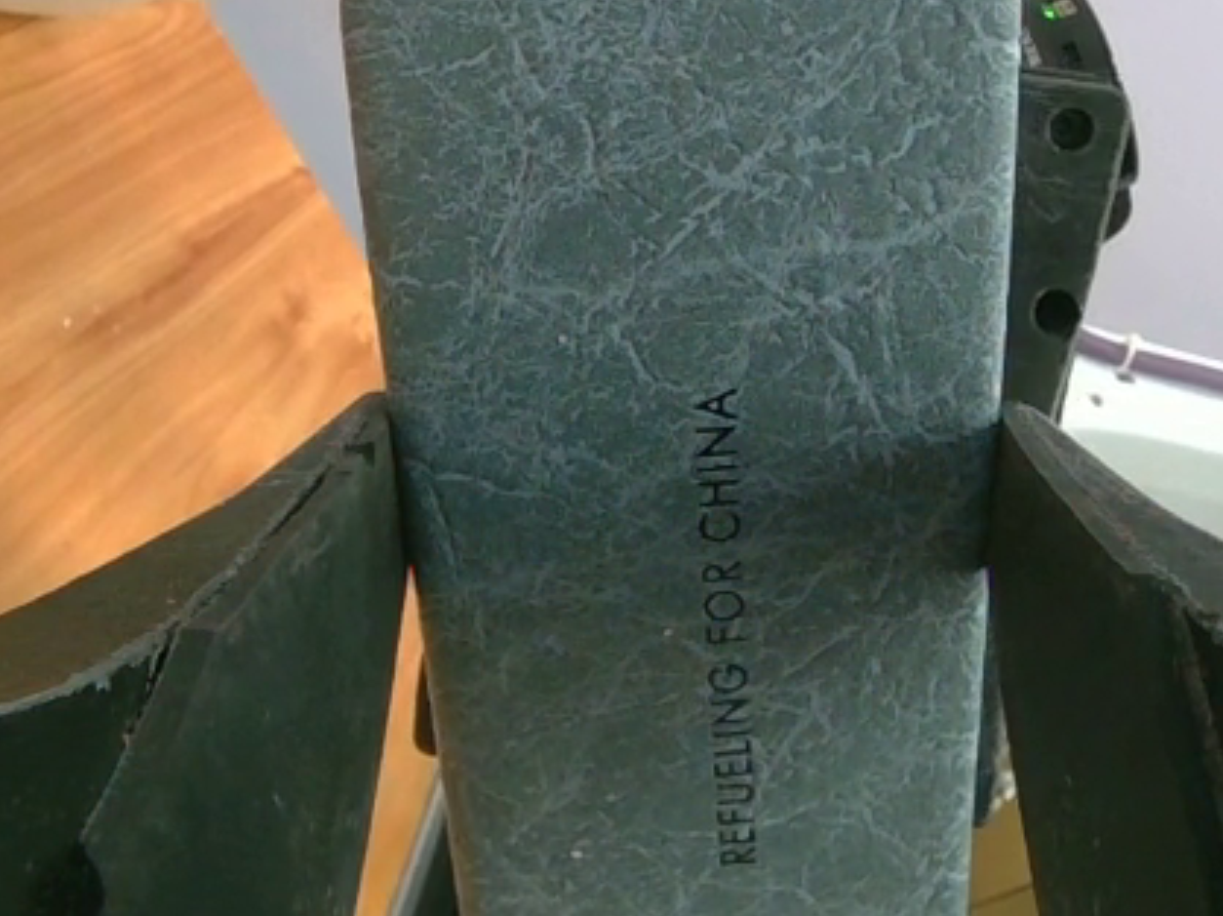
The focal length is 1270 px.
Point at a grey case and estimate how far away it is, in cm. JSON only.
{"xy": [686, 62], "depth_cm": 11.5}
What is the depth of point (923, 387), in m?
0.126
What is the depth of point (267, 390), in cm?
60.2
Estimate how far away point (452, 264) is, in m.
0.119
